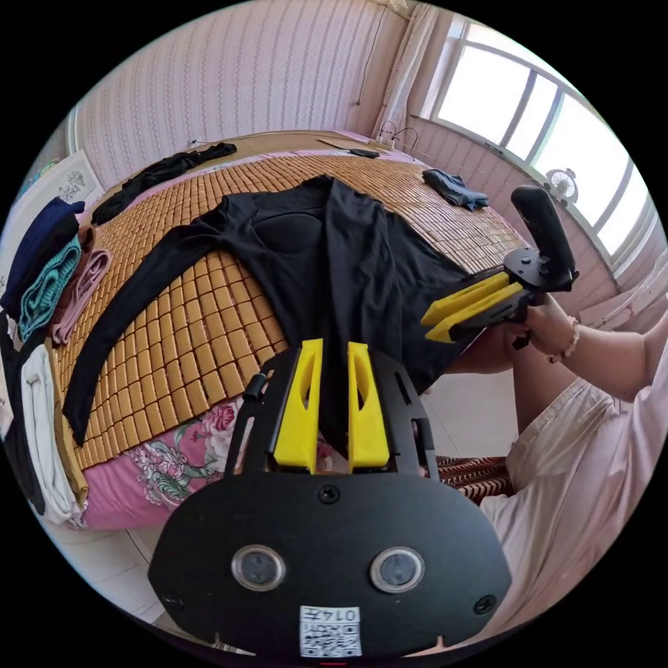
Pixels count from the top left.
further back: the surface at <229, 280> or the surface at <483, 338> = surface at <483, 338>
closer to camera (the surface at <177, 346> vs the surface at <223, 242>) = surface at <177, 346>
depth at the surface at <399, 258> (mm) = 347
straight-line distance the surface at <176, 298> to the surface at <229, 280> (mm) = 93
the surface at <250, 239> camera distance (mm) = 302
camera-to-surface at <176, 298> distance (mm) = 240
